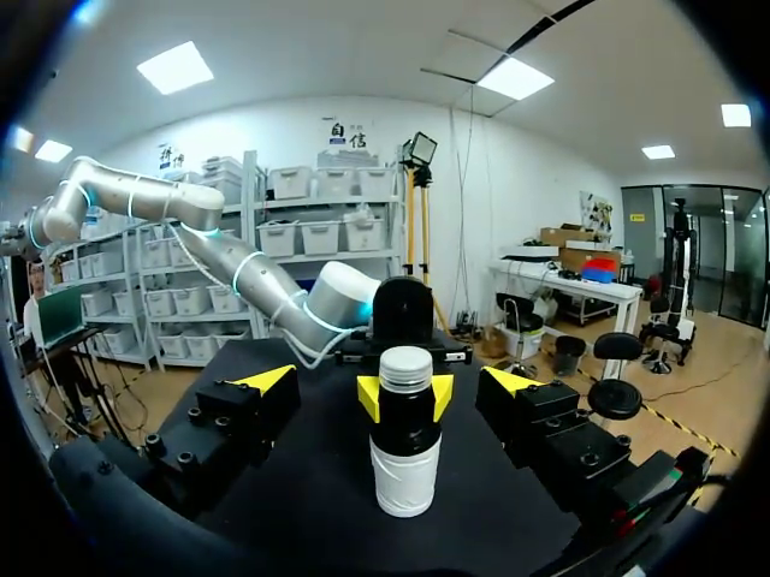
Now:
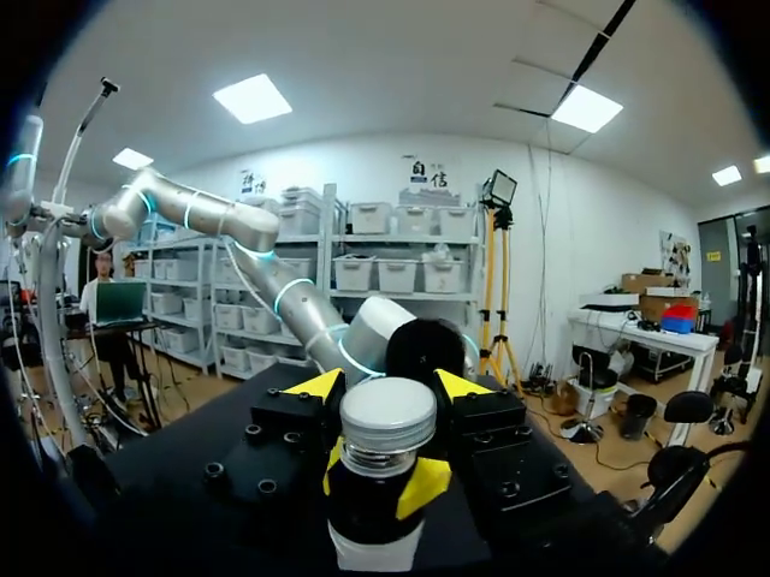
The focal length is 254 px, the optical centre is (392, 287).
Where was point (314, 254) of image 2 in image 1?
[237, 224]
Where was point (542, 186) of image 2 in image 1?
[461, 146]
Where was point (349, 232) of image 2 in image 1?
[270, 198]
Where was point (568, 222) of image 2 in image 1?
[486, 180]
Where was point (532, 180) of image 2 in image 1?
[451, 141]
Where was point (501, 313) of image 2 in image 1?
[423, 266]
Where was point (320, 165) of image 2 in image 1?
[239, 132]
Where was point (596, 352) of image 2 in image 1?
[519, 299]
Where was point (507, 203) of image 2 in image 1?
[426, 163]
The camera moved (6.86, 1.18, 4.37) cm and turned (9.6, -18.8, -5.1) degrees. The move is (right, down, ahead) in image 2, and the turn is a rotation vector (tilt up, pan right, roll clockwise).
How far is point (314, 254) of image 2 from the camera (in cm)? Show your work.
Match in image 1: (237, 224)
Lens distortion: too large to triangulate
Depth by eye ≈ 203.2 cm
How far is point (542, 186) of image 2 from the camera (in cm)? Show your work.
Match in image 1: (461, 146)
Lens distortion: too large to triangulate
Depth by eye ≈ 206.8 cm
